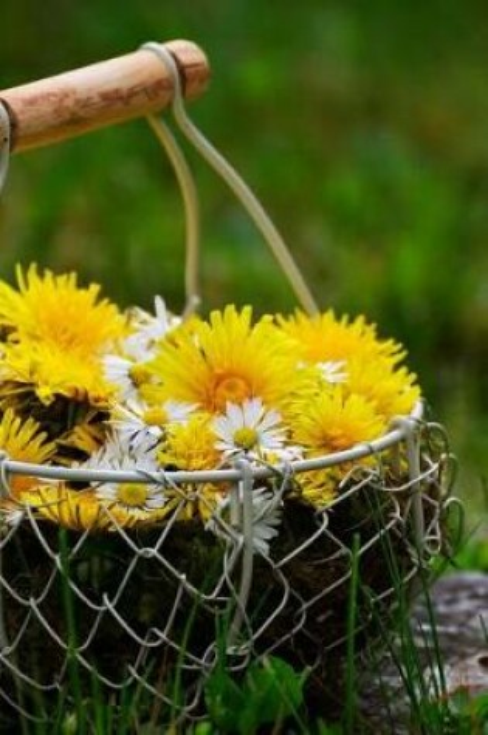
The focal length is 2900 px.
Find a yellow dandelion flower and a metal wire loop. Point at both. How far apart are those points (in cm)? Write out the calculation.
Yellow dandelion flower: at (228, 362), depth ≈ 79.0 cm
Metal wire loop: at (234, 184), depth ≈ 85.4 cm
Difference across the image ≈ 5.3 cm
Depth difference = 85.4 − 79.0 = 6.4 cm
Straight-line distance = √(difference across the image² + depth difference²) = √(5.3² + 6.4²) = 8.3 cm
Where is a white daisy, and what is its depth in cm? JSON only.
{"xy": [127, 491], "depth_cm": 75.9}
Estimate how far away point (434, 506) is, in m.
0.820
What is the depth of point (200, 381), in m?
0.791
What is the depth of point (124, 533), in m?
0.757
